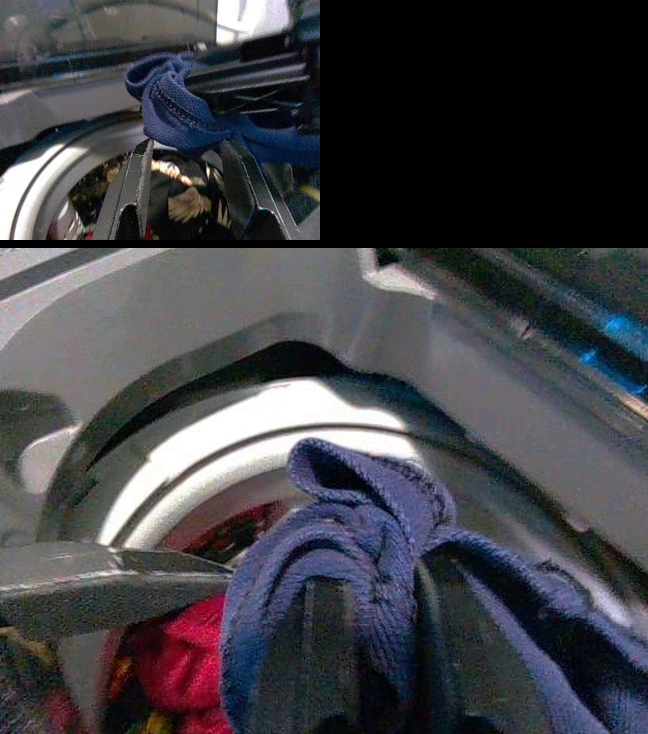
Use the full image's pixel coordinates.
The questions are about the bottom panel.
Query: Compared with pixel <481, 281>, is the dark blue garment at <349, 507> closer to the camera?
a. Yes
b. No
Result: a
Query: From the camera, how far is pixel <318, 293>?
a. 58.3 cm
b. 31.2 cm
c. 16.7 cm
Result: b
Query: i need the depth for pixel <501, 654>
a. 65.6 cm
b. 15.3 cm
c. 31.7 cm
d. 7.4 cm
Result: d
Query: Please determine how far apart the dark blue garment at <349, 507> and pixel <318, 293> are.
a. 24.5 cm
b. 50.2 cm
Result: a
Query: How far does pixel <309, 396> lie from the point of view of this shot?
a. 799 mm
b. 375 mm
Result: b
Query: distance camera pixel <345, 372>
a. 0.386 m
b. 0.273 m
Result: a
